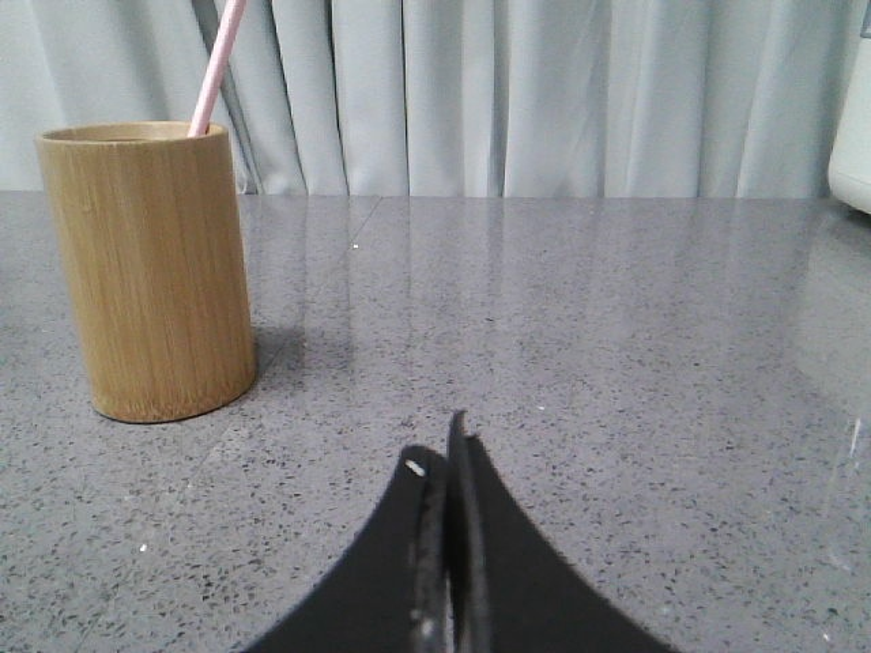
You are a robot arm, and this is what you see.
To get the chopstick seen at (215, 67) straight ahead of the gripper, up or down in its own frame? Up.
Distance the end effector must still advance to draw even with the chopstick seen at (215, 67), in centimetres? 25.7 centimetres.
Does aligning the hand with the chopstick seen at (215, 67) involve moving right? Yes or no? no
